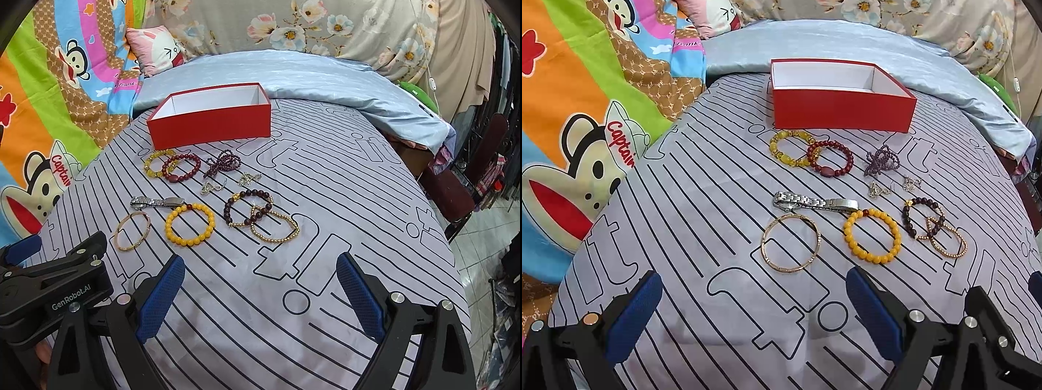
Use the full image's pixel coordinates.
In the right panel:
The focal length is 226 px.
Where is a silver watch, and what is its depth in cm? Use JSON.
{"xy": [814, 201], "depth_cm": 23.3}
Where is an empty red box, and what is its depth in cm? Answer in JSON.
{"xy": [841, 107], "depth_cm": 28.6}
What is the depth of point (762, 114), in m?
0.357
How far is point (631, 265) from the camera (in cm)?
20.4
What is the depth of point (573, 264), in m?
0.196
